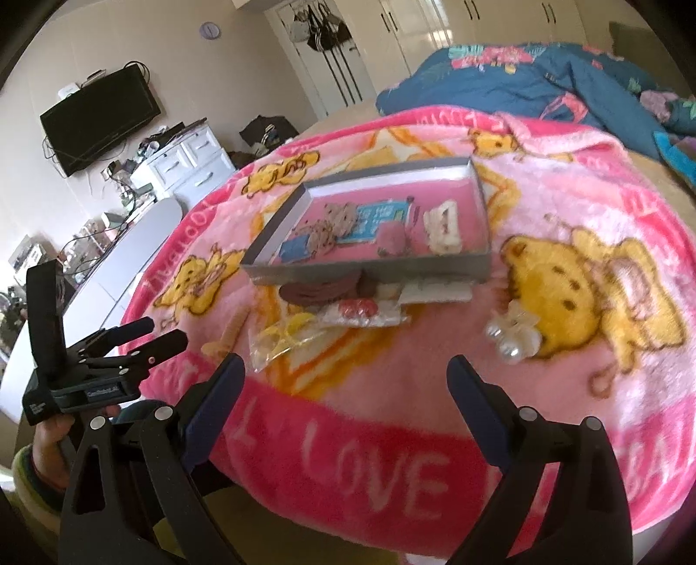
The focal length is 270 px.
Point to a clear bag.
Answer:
[283,334]

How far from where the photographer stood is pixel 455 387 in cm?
9.9

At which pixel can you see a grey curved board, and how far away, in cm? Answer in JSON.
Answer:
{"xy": [144, 243], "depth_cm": 100.5}

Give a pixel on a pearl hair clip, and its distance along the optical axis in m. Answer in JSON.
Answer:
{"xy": [513, 332], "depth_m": 0.163}

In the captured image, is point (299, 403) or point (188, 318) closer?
point (299, 403)

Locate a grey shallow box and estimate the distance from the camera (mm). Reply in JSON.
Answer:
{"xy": [373, 266], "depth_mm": 262}

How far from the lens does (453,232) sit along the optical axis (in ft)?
0.834

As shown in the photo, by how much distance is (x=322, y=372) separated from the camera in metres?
0.225

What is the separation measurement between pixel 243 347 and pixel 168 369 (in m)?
0.137

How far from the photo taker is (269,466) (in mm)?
180

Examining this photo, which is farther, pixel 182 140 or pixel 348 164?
pixel 182 140

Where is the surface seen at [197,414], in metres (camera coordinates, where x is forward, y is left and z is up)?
(0.069, 0.048, -0.041)

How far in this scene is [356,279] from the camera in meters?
0.257

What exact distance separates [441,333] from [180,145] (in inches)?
65.11

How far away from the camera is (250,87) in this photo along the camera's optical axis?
196.1 centimetres

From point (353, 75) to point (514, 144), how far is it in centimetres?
312.9

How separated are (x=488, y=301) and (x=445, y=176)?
24.9 centimetres

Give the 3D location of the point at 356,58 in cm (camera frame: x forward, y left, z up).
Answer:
(230.1, -12.8, 268.2)

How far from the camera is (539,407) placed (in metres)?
0.134

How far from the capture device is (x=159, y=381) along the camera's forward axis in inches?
11.22

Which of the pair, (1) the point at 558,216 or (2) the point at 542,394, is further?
(1) the point at 558,216
